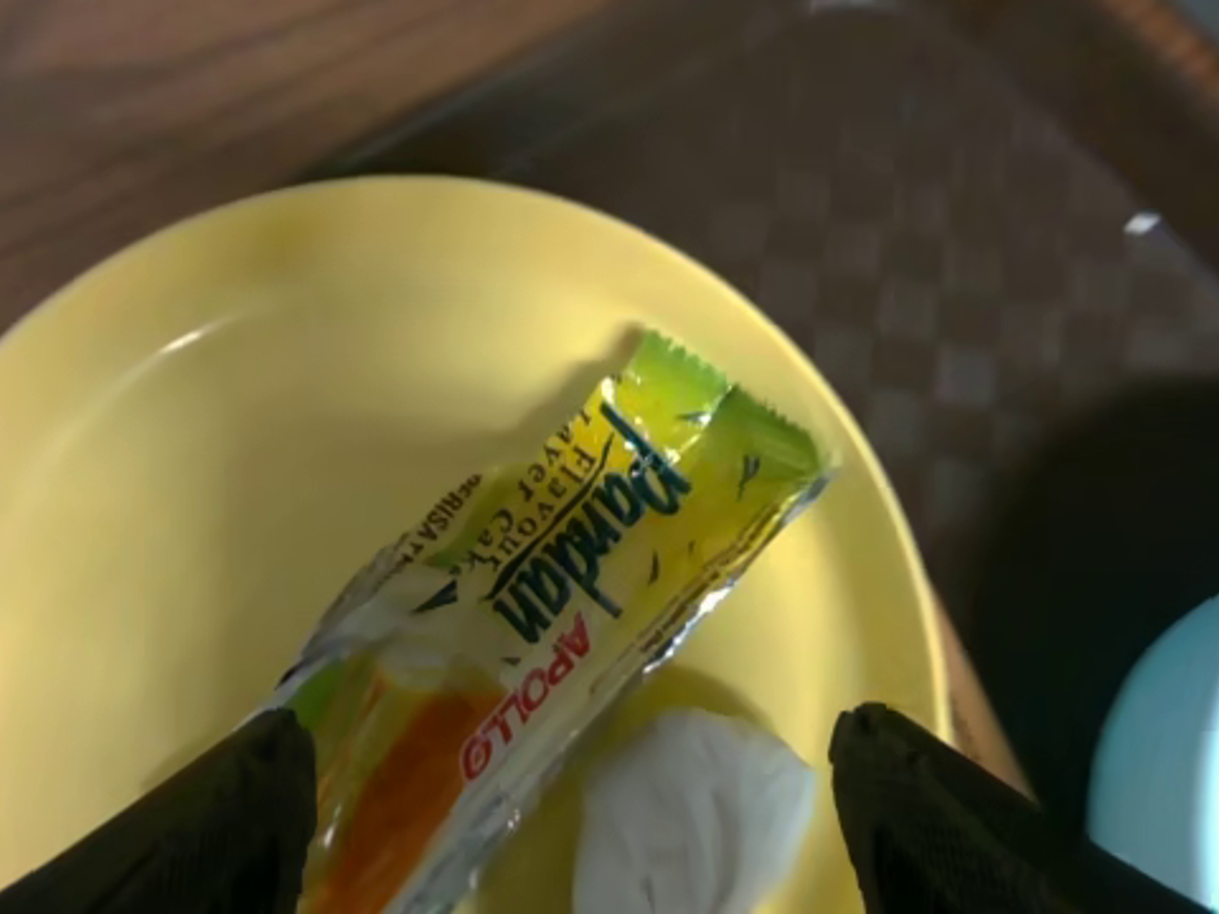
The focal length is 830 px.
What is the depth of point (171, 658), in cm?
15.2
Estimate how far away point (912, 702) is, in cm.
12.9
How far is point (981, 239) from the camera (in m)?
0.176
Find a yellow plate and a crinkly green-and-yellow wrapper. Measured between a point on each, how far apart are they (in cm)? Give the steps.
Yellow plate: pixel (224, 415), depth: about 16.3 cm
Crinkly green-and-yellow wrapper: pixel (565, 562), depth: about 13.9 cm
Offset across the image: about 7.2 cm
Depth offset = 16.3 - 13.9 = 2.4 cm
Distance = sqrt(offset across the image^2 + depth offset^2) = sqrt(7.2^2 + 2.4^2) = 7.6 cm
